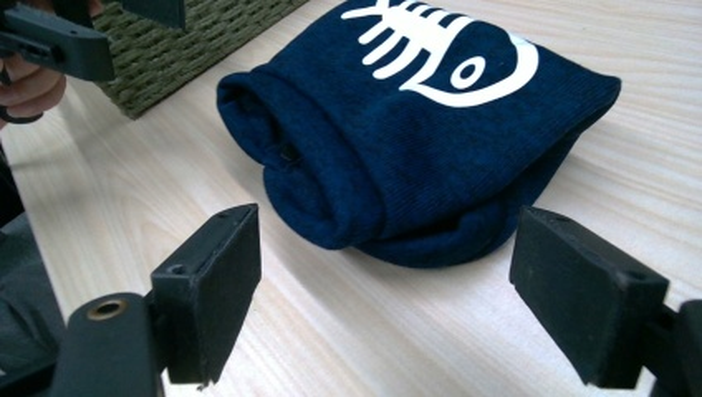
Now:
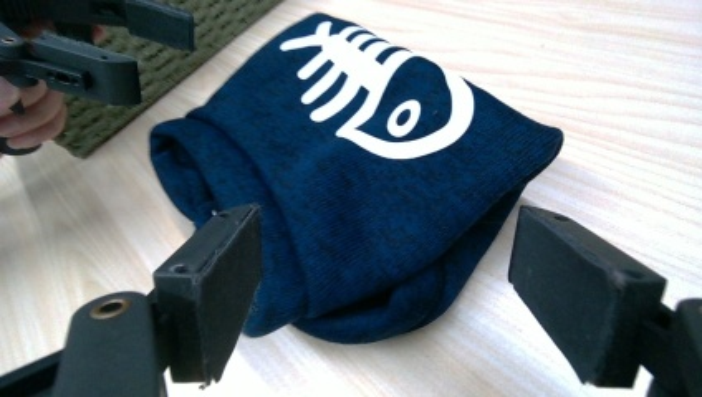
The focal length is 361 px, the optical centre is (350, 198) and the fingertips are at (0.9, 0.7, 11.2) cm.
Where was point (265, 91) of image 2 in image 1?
[327, 54]
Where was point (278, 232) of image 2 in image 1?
[353, 163]
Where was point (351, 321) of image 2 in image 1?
[423, 241]
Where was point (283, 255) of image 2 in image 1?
[361, 180]
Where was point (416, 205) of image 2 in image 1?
[483, 142]
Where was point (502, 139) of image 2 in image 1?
[567, 84]
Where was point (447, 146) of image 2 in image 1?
[513, 92]
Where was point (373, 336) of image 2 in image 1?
[443, 255]
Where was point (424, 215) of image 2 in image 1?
[493, 149]
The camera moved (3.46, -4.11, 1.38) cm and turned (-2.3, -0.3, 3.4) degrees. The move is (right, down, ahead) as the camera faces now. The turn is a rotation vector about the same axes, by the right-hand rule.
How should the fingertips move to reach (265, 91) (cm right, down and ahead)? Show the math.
Match in image 1: (327, 54)
Lens distortion: small
Without the rotation = (327, 54) rotated by (2.3, 0.3, -3.4) degrees = (319, 39)
Shift in x = 319 - 265 = 54 px
Pixels from centre = 319 - 350 = -31 px
Depth = (focal length * move right - pixels from centre * move ahead) / shift = (361 * 3.46 - (-31) * 1.38) / 54 = (1249.06 - (-42.78)) / 54 = 1291.84 / 54 = 23.9 cm
Right of the camera = (x - centre x) * depth / focal length = (265 - 350) * 23.9 / 361 = -5.6 cm
Down from the camera = (y - centre y) * depth / focal length = (91 - 198) * 23.9 / 361 = -7.1 cm
Offset = (right, down, depth) - fingertips = (-5.6, -7.1, 23.9) - (0.9, 0.7, 11.2) = (-6.5, -7.8, 12.7) cm
Between the fingers? no
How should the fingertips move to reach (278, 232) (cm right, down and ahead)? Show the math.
Match in image 1: (353, 163)
Lens distortion: small
Without the rotation = (353, 163) rotated by (2.3, 0.3, -3.4) degrees = (352, 148)
Shift in y = 148 - 232 = -84 px
Pixels from centre = 148 - 198 = -50 px
Depth = (focal length * move down - pixels from centre * move ahead) / shift = (361 * (-4.11) - (-50) * 1.38) / (-84) = (-1483.71 - (-69)) / (-84) = -1414.71 / (-84) = 16.8 cm
Right of the camera = (x - centre x) * depth / focal length = (278 - 350) * 16.8 / 361 = -3.4 cm
Down from the camera = (y - centre y) * depth / focal length = (232 - 198) * 16.8 / 361 = 1.6 cm
Offset = (right, down, depth) - fingertips = (-3.4, 1.6, 16.8) - (0.9, 0.7, 11.2) = (-4.3, 0.9, 5.6) cm
Between the fingers? no
